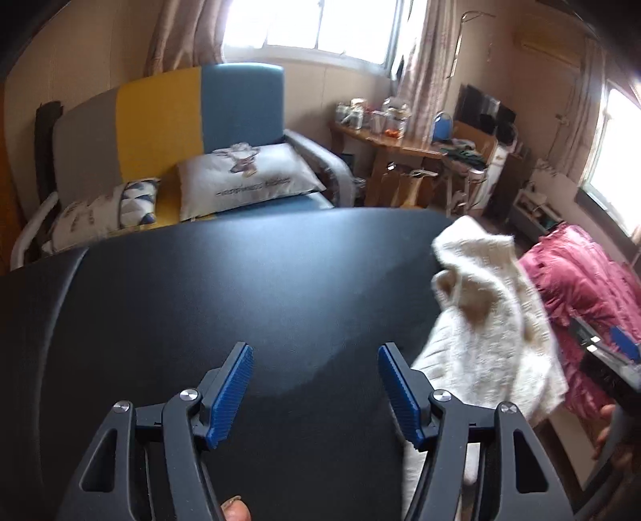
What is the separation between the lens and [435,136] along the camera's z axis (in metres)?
1.467

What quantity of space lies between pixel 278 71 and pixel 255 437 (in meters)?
1.258

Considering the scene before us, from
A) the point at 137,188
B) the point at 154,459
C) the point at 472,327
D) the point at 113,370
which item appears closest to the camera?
the point at 154,459

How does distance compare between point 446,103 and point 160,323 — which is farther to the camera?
point 446,103

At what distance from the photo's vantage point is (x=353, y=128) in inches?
46.83

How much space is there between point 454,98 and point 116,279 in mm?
2487

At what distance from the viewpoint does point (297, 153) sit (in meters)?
0.944

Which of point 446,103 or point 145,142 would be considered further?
point 446,103

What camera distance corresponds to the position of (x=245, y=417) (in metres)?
0.215

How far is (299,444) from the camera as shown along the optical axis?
0.203m

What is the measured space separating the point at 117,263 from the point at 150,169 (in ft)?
2.357

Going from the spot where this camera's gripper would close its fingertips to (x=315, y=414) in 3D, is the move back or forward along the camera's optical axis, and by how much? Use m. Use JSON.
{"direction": "forward", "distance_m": 0.097}

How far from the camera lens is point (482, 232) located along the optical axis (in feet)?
1.486

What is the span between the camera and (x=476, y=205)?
1.838m

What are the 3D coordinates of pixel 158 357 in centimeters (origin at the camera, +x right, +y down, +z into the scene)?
(-18.8, 9.4, 24.0)

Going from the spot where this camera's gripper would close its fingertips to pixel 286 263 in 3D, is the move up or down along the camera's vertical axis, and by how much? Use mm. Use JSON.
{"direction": "up", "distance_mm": 59}

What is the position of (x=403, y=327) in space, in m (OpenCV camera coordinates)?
(0.121, 0.068, 0.322)

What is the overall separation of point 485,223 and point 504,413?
2.416 meters

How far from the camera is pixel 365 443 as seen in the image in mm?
209

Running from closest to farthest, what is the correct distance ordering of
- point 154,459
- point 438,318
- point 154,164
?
point 154,459, point 438,318, point 154,164

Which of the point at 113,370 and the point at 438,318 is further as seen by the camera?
the point at 438,318

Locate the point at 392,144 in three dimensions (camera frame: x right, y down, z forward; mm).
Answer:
(386, -672, 1057)

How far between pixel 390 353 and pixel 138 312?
1.077ft

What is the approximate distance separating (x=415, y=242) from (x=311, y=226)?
0.214 meters

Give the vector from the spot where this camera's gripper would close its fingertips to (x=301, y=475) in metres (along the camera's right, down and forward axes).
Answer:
(-0.013, 0.153, 0.049)

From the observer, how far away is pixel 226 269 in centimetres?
35.3

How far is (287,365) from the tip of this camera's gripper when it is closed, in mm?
150
